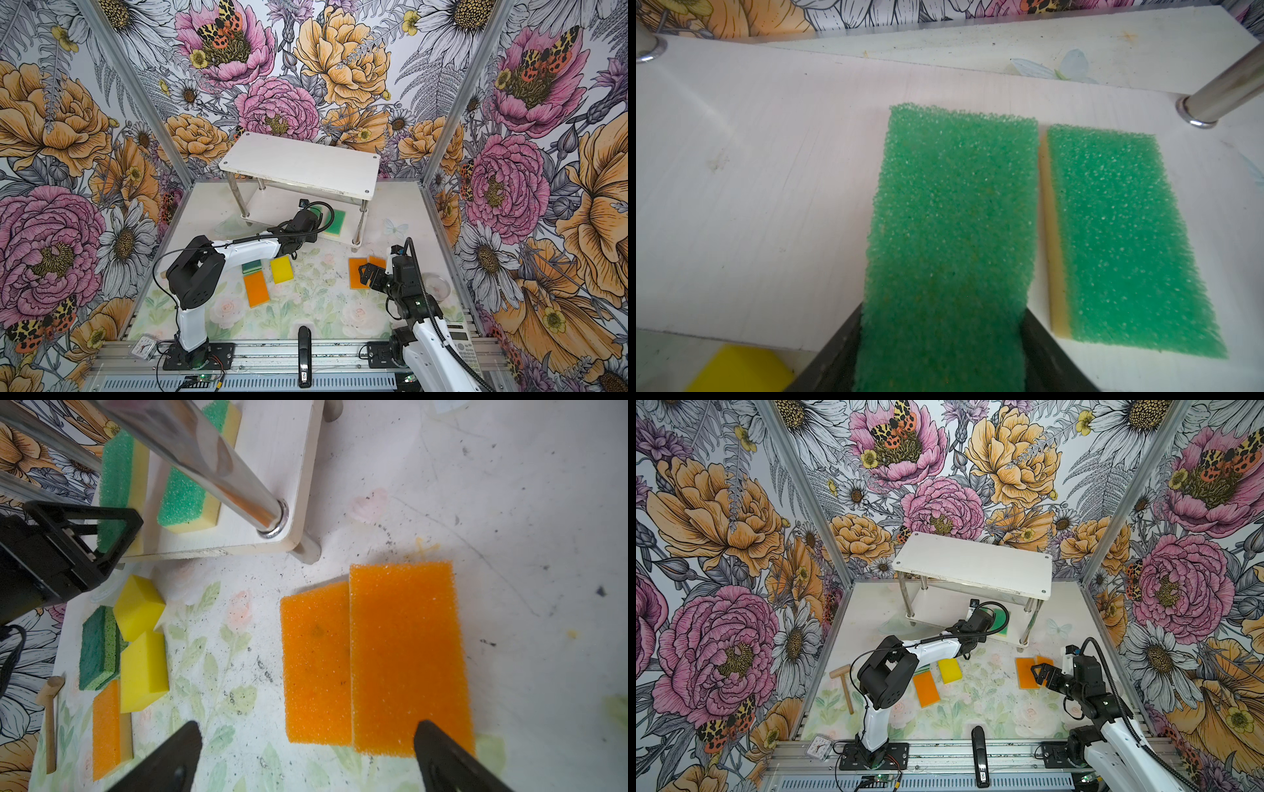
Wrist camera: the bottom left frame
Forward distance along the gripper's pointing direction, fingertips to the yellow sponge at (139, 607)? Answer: 23.2 cm
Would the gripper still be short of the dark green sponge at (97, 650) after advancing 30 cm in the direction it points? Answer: No
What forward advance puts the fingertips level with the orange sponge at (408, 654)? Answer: 5.0 cm
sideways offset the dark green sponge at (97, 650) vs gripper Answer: Left 33.2 cm
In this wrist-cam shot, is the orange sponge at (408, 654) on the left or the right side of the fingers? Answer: Right
